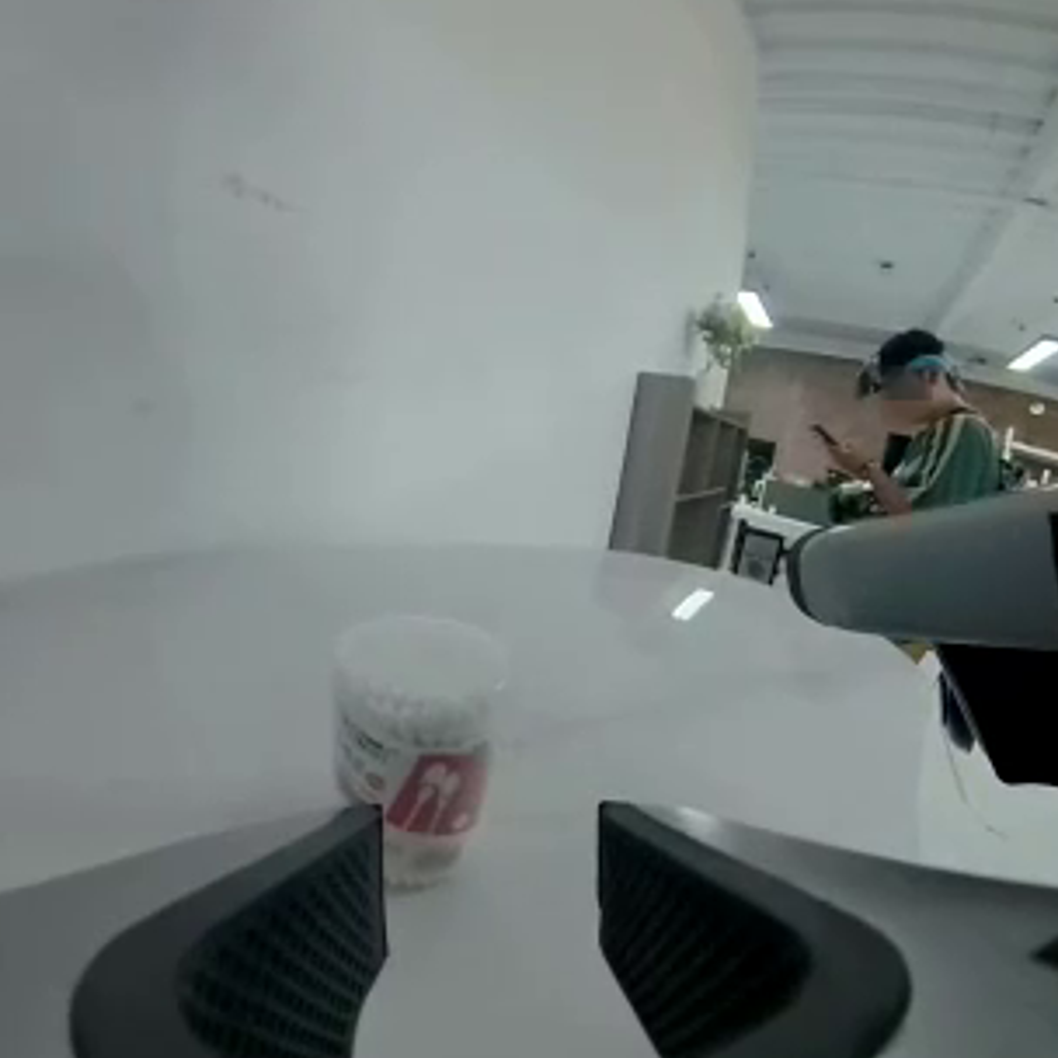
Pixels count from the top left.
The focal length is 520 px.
**Question:** Work out how far the container is from the camera's viewpoint. Report lengths in inches. Tell me briefly.
**Answer:** 5.4 inches.

**Question:** With the gripper opened to 1 inch, will the container fit between the fingers? (yes/no)
**Answer:** no

**Question:** Roughly how long would you say the container is (inches)? Tell me briefly.
**Answer:** It measures roughly 3.4 inches.

